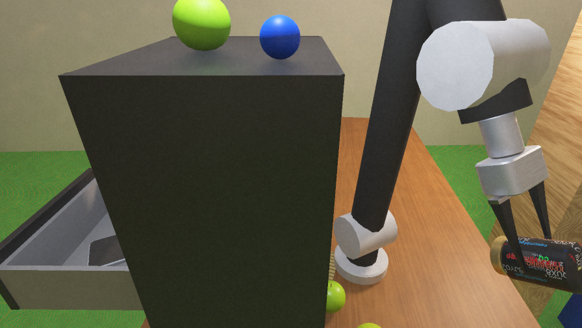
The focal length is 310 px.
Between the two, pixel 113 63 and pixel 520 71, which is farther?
pixel 520 71

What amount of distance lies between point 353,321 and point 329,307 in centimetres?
7.0

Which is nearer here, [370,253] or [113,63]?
[113,63]

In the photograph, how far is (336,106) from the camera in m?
0.275

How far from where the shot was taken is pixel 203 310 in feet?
1.366

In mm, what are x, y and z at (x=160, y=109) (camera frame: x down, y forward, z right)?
(-50, 278, -119)

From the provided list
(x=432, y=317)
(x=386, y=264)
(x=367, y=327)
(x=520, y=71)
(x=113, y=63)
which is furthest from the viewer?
(x=386, y=264)

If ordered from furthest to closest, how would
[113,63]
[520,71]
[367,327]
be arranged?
1. [367,327]
2. [520,71]
3. [113,63]

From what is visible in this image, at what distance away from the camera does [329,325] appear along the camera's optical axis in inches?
26.97

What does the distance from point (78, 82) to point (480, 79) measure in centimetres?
41.6

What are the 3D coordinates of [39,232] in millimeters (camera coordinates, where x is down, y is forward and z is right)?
(106, 475, -390)

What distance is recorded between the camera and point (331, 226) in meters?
0.350

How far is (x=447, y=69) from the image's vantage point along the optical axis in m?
0.390

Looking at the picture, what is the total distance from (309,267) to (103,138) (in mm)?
264

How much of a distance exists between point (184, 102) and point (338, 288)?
574 mm

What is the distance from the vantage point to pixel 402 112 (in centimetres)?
55.5

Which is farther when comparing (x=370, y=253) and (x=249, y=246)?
(x=370, y=253)

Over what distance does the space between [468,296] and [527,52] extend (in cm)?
61.6

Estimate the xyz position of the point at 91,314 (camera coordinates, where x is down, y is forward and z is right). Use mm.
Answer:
(782, 1601, -1043)

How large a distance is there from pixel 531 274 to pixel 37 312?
213.7cm

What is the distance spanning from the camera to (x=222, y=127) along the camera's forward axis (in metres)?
0.287

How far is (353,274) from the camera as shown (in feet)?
2.511

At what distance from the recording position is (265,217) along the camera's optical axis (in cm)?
33.7
